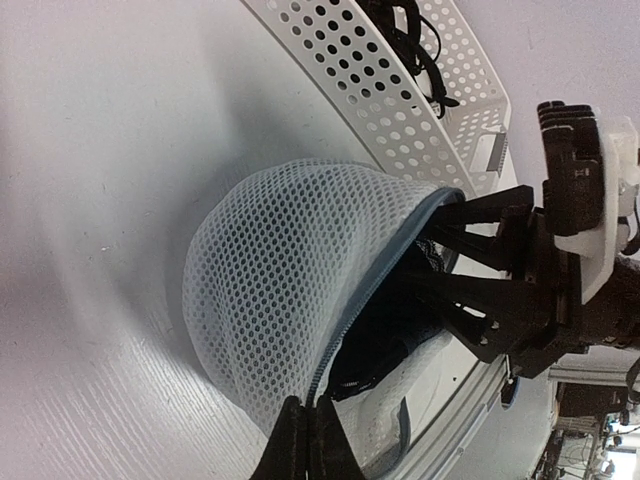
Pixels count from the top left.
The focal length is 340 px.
Camera-to-surface at (39, 294) range, in centimetres? Just the number.
Answer: 14.2
Please give distance of the surface at (276, 73) from the surface at (39, 294). In centimetres, please. Just the number.
Answer: 22.8
Tell me the distance from the camera to the surface at (99, 345). In centimetres, please. Just the number.
Answer: 15.9
Looking at this photo, what's the depth of the surface at (78, 32), in centimetres? Just the number.
Answer: 15.8
How much distance separates the camera from the surface at (392, 382), in centimetres? Just the number.
Answer: 16.9
Distance between the surface at (491, 339) and the surface at (392, 382) please
In centimetres, please. Just the number.
Answer: 6.0
